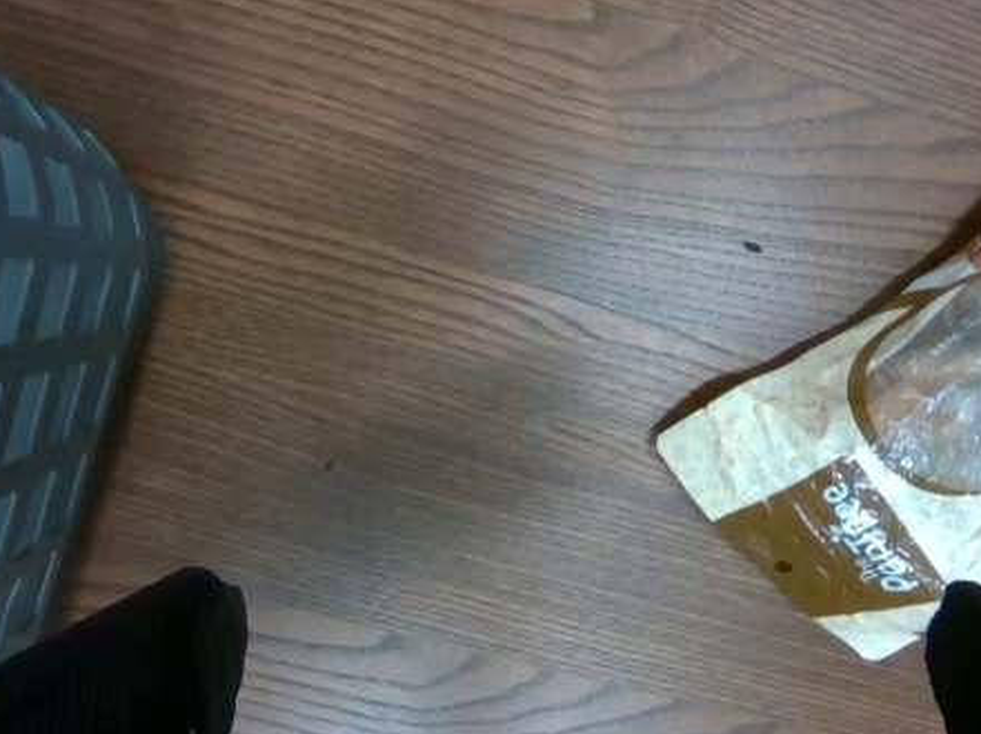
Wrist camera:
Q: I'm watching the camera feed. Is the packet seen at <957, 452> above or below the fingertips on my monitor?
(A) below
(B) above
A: B
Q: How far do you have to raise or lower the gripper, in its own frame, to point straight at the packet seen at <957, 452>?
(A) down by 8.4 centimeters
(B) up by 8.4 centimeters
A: A
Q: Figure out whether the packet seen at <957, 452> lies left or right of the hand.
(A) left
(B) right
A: B
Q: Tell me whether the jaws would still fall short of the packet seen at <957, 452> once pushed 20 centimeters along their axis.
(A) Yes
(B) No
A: B
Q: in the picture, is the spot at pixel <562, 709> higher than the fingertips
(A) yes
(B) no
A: B
